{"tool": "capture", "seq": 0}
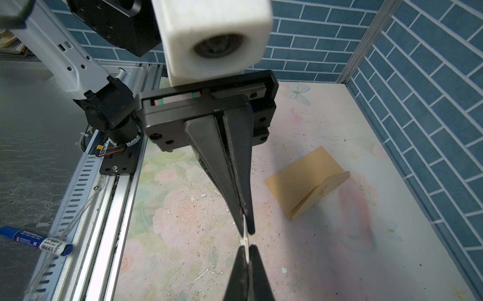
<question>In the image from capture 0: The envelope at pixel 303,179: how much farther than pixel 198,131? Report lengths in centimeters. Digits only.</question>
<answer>34.1</answer>
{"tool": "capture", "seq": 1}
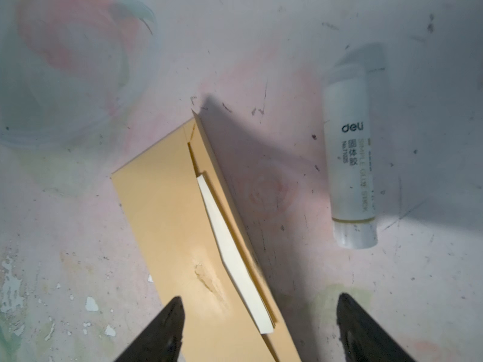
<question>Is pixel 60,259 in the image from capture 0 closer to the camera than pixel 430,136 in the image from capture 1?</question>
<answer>nope</answer>
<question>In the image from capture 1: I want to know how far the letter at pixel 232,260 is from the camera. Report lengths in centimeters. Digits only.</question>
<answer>16.9</answer>
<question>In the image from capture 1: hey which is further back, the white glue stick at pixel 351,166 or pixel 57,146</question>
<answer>pixel 57,146</answer>
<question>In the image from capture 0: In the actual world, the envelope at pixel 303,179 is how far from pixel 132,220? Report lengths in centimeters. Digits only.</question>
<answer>40.5</answer>
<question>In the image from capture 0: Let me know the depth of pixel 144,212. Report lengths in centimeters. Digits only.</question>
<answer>36.2</answer>
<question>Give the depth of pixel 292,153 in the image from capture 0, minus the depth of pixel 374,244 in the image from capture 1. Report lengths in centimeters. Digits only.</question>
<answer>37.7</answer>
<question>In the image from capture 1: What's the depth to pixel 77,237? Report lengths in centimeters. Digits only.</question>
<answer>24.0</answer>
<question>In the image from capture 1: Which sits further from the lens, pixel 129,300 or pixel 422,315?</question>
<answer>pixel 129,300</answer>
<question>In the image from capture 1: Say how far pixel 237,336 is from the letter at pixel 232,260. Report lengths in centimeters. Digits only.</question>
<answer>6.5</answer>
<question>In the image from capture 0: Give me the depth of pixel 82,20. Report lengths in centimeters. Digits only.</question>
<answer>14.9</answer>
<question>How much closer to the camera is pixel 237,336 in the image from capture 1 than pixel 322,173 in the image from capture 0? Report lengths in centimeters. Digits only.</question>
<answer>29.2</answer>
